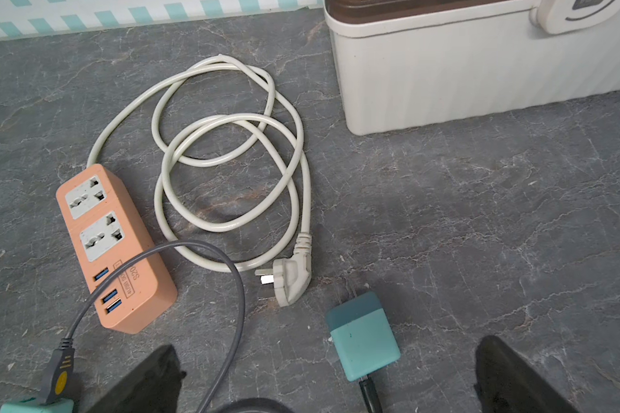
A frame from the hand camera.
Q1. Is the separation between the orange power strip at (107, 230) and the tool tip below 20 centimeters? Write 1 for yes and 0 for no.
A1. 0

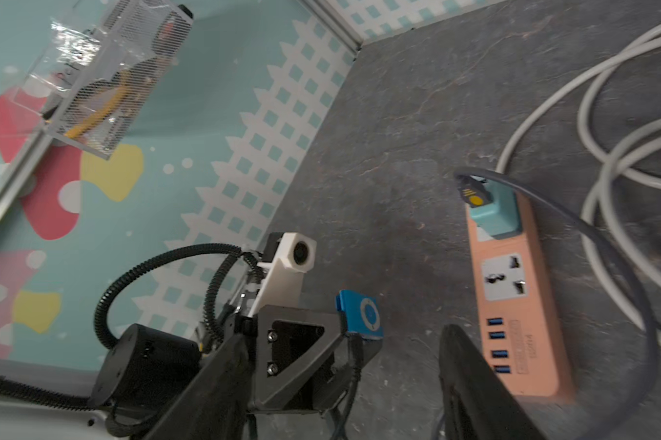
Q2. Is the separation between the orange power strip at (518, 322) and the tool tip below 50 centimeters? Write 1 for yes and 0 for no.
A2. 1

